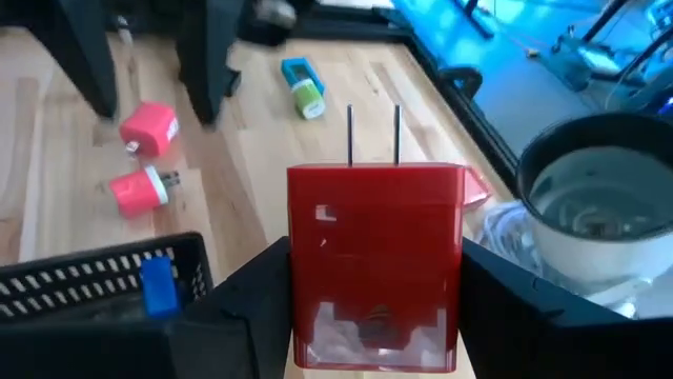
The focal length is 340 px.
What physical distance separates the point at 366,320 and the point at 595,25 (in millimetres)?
3773

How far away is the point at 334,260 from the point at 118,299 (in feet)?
0.757

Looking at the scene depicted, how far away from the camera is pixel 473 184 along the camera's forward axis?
1.256ft

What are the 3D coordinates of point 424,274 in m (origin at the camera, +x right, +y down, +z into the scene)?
(0.020, 0.021, 0.085)

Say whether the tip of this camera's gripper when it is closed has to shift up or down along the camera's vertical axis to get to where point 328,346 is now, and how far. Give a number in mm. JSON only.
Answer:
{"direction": "down", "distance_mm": 23}

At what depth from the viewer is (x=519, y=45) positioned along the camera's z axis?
9.133 feet

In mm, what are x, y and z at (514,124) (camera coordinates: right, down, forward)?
(1063, -401, 2106)

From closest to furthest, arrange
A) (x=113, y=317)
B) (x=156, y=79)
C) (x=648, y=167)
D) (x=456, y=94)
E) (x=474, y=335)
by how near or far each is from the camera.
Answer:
(x=474, y=335) → (x=113, y=317) → (x=648, y=167) → (x=156, y=79) → (x=456, y=94)

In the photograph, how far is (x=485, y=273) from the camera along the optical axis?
0.258ft

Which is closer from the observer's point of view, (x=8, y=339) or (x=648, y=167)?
(x=8, y=339)

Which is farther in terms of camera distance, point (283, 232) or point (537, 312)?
point (283, 232)

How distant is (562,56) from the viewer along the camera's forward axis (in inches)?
109.70

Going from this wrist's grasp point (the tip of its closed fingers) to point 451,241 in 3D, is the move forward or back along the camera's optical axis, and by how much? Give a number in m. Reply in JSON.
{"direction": "back", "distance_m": 0.026}

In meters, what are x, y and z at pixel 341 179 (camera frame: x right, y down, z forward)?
(0.000, -0.002, 0.084)

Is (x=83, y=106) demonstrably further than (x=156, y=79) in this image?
No

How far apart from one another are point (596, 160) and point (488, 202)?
0.137 meters

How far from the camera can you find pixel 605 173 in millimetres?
287

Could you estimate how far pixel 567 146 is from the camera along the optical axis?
0.911ft

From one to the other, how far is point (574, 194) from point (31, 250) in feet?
1.448

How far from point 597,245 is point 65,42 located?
0.286 meters

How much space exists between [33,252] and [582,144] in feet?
1.416

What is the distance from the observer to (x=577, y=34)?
294.5cm

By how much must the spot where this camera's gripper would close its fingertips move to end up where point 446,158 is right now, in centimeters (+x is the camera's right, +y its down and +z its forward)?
(12.1, -5.8, 32.7)

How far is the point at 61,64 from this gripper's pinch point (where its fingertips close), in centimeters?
12.0

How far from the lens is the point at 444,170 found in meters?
0.081

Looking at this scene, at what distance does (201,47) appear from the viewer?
13.2cm

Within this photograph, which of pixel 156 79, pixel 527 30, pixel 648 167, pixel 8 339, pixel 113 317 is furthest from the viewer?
pixel 527 30
